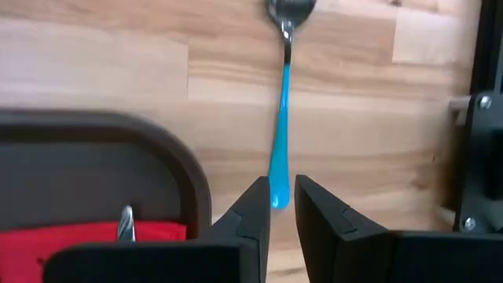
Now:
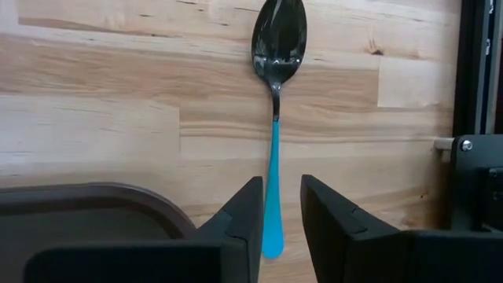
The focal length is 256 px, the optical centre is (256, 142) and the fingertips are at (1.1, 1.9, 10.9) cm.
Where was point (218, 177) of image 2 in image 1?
[226, 121]
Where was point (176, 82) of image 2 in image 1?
[185, 18]
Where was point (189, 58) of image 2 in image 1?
out of view
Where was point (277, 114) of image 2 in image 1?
[288, 60]
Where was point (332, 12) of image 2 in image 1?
out of view
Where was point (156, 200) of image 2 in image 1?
[166, 138]
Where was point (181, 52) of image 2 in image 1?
out of view
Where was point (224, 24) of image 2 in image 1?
out of view
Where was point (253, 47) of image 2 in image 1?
out of view
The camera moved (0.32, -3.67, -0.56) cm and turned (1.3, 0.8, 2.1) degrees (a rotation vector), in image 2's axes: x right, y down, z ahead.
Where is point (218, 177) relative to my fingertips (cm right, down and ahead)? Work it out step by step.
Match in image 1: (226, 121)
Lens distortion: small
With the camera's turn undone = (226, 121) rotated by (-1.3, -0.8, -2.1) degrees = (222, 128)
Shift in y = 128 − 177 = -49 px
Pixels from centre = 128 − 142 = -14 px
Depth = (focal length × move down − pixels from centre × move ahead) ÷ shift = (256 × (-3.67) − (-14) × (-0.56)) ÷ (-49) = (-939.52 − 7.84) ÷ (-49) = -947.36 ÷ (-49) = 19.3 cm
Right of the camera = (x − centre x) × depth ÷ focal length = (218 − 256) × 19.3 ÷ 256 = -2.9 cm
Down from the camera = (y − centre y) × depth ÷ focal length = (177 − 142) × 19.3 ÷ 256 = 2.6 cm
Offset = (right, down, depth) − fingertips = (-2.9, 2.6, 19.3) − (1.1, 1.9, 10.9) = (-4.0, 0.7, 8.4) cm
Between the fingers? no
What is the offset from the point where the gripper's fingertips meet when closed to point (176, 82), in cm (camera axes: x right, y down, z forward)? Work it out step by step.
Match in image 1: (185, 18)
Lens distortion: small
With the camera's turn undone = (185, 18) rotated by (-1.3, -0.8, -2.1) degrees = (178, 27)
Shift in y = 27 − 82 = -55 px
Pixels from centre = 27 − 142 = -115 px
Depth = (focal length × move down − pixels from centre × move ahead) ÷ shift = (256 × (-3.67) − (-115) × (-0.56)) ÷ (-55) = (-939.52 − 64.4) ÷ (-55) = -1003.92 ÷ (-55) = 18.3 cm
Right of the camera = (x − centre x) × depth ÷ focal length = (176 − 256) × 18.3 ÷ 256 = -5.7 cm
Down from the camera = (y − centre y) × depth ÷ focal length = (82 − 142) × 18.3 ÷ 256 = -4.3 cm
Offset = (right, down, depth) − fingertips = (-5.7, -4.3, 18.3) − (1.1, 1.9, 10.9) = (-6.8, -6.2, 7.4) cm
Between the fingers? no
